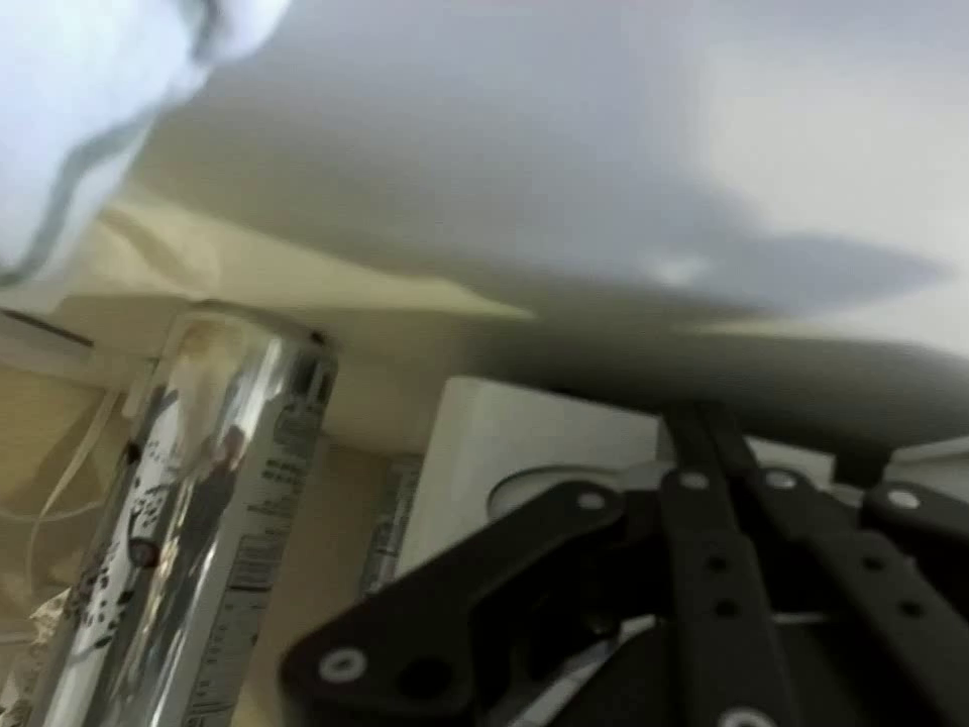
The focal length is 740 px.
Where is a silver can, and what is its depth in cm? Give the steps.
Location: (155, 637)
Edge pixels: (107, 507), (278, 565)
Span in the image = √((278 − 107)² + (565 − 507)²) = 181 px
True span ≈ 5.0 cm
Depth = focal length × true span / span in the image = 740 × 5.0 / 181 = 20.4 cm
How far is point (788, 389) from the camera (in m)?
0.189
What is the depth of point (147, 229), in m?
0.155
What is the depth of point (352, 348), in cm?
25.7
